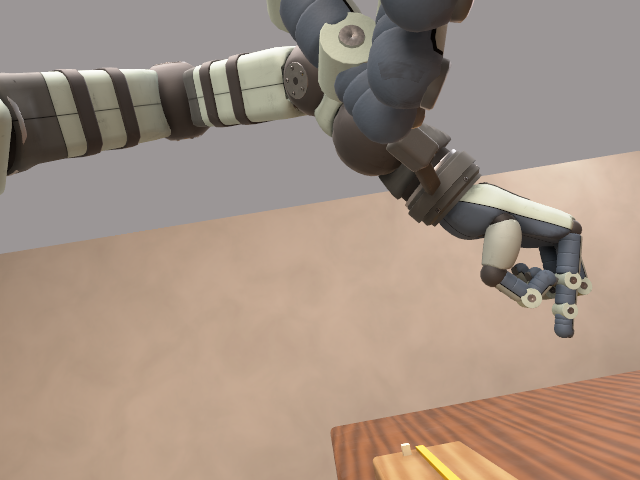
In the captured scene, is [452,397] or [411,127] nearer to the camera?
[411,127]

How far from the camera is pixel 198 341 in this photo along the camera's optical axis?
2.63m

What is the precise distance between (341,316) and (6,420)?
2.00 metres

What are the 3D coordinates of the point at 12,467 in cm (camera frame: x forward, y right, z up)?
(245.9, -171.1, -126.6)

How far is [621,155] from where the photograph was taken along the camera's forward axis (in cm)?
293.0

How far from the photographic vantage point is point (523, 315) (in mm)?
2677

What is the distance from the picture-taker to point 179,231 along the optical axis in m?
2.79

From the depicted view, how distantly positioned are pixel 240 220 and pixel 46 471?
1772mm

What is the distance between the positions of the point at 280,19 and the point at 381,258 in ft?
8.84

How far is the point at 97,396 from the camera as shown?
2551 millimetres

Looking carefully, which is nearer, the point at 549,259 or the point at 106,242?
the point at 549,259

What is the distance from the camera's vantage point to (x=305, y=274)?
8.948 ft

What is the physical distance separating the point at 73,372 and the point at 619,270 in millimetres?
3355

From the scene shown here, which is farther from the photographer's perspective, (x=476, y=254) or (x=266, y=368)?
(x=476, y=254)

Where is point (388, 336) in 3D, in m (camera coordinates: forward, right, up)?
(2.642, 0.409, -0.577)

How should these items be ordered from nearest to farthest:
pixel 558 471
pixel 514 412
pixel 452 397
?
pixel 558 471 < pixel 514 412 < pixel 452 397

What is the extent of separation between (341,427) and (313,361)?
1833 millimetres

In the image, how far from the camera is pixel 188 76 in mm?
465

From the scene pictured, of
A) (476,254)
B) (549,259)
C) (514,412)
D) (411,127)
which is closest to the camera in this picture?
(411,127)

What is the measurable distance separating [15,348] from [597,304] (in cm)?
350.0

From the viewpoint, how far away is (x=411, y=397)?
8.402 feet

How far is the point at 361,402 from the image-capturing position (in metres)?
2.55

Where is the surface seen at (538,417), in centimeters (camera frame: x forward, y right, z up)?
(62.6, 30.9, -25.1)
